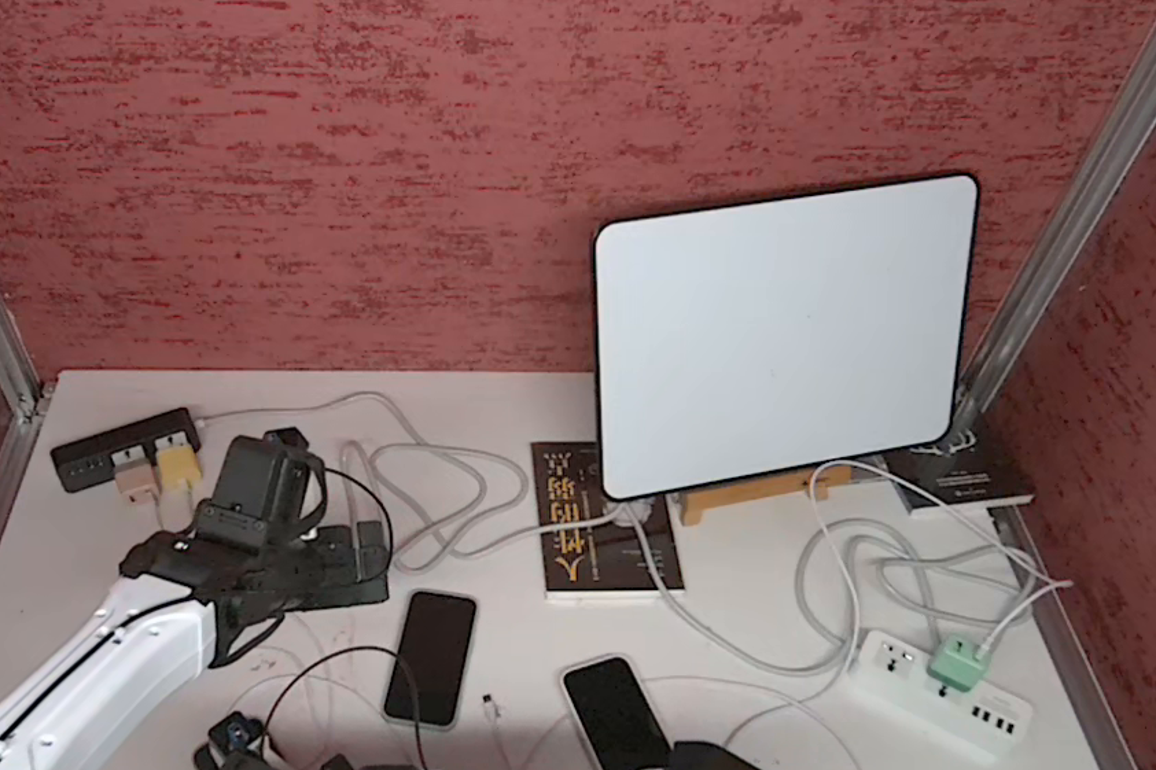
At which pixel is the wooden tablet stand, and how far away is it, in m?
(692, 507), 1.087 m
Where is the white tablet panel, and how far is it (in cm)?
(785, 334), 102.8 cm
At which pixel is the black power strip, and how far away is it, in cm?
(87, 463), 111.5 cm
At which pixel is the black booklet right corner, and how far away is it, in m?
(968, 471), 1.142 m
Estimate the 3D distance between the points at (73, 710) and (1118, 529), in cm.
100.4
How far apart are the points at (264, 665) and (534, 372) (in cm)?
50.6
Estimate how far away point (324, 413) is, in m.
1.212
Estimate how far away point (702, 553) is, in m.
1.087
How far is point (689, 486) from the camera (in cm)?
106.0
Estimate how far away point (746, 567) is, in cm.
107.0
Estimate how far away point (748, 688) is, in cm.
98.6
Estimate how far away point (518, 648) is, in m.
0.999
